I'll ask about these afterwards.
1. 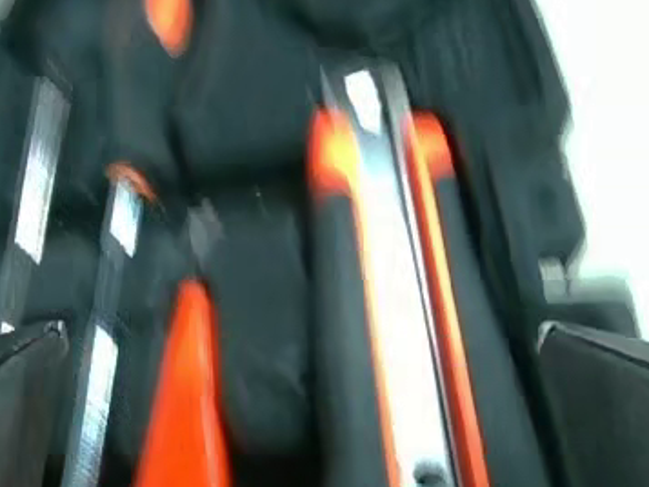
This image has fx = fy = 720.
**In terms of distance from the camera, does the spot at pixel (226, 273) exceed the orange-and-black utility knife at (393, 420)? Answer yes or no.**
yes

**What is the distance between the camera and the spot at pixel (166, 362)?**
0.142 m

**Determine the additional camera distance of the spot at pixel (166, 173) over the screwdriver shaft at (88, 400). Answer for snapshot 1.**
0.037 m

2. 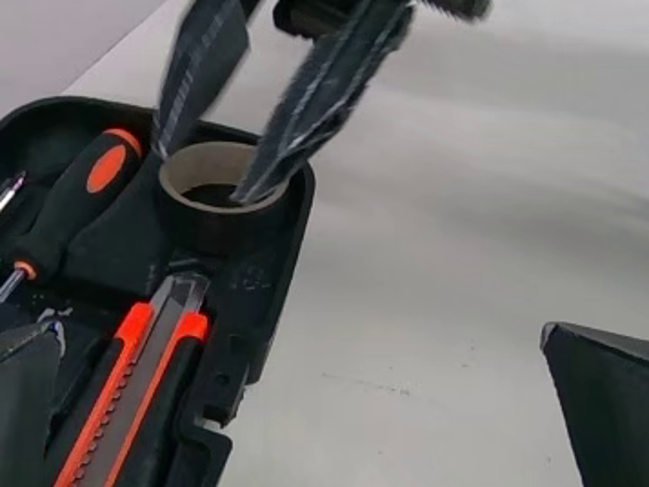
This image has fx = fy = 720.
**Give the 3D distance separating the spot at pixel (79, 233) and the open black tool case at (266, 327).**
0.089 m

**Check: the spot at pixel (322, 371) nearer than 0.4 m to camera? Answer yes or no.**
yes

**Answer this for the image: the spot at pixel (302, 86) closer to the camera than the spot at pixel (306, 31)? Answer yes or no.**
yes

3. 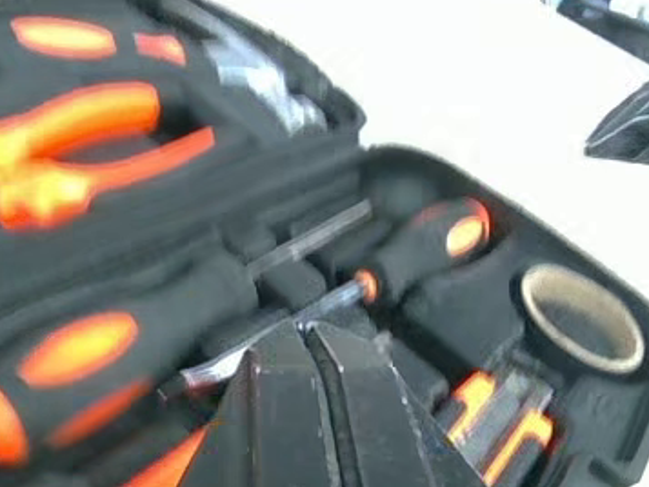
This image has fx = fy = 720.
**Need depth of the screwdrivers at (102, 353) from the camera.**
0.180 m

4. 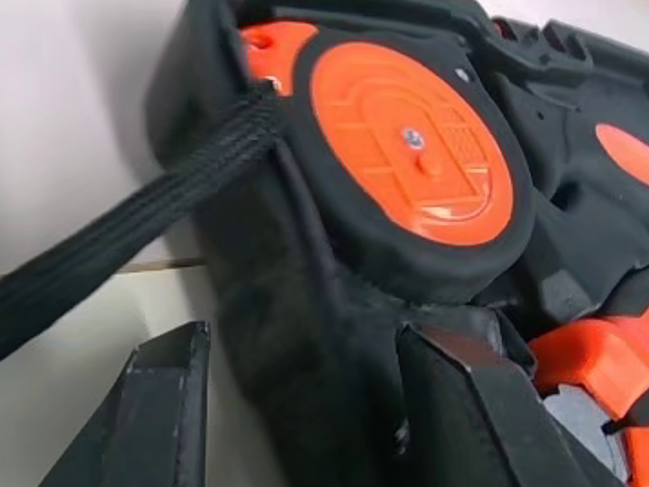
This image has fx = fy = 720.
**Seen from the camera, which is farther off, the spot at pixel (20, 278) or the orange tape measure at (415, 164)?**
the orange tape measure at (415, 164)

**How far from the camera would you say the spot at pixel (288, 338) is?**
0.114 m

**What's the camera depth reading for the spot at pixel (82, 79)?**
0.155 m

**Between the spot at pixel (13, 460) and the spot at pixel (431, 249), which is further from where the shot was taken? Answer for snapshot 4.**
the spot at pixel (431, 249)

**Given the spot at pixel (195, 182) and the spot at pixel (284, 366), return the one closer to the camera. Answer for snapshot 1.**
the spot at pixel (284, 366)

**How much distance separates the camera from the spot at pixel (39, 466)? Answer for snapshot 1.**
0.086 m

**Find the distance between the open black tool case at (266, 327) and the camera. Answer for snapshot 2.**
0.241 m

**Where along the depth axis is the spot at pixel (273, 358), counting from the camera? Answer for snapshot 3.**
0.080 m

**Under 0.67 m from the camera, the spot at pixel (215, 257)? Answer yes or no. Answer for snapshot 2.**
yes

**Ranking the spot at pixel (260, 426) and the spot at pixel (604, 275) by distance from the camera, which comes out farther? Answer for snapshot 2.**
the spot at pixel (604, 275)

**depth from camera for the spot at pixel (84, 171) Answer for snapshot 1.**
0.186 m

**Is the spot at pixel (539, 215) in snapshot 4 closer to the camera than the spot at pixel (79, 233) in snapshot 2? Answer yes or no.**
yes

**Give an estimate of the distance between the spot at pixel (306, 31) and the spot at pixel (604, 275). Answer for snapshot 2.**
0.174 m

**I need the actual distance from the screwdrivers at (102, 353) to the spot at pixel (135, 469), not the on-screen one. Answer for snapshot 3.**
0.031 m

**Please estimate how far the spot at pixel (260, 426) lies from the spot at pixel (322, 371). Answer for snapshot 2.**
0.035 m

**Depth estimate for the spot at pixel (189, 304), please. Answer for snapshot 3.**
0.207 m

